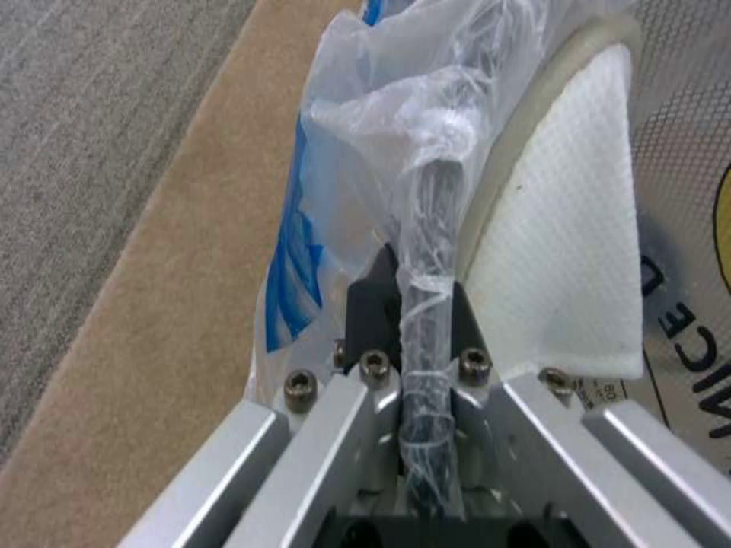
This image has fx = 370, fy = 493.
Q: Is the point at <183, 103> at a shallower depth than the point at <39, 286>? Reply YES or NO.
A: NO
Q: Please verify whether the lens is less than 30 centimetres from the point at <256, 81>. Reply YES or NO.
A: NO
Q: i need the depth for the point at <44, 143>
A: Looking through the camera, the point at <44, 143> is about 46.5 centimetres away.
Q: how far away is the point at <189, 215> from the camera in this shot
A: The camera is separated from the point at <189, 215> by 44.8 centimetres.
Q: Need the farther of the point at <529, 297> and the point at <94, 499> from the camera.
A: Between the point at <529, 297> and the point at <94, 499>, the greater distance from the camera belongs to the point at <94, 499>.
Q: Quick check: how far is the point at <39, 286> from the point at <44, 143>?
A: The segment joining the point at <39, 286> and the point at <44, 143> has a length of 15.5 centimetres.
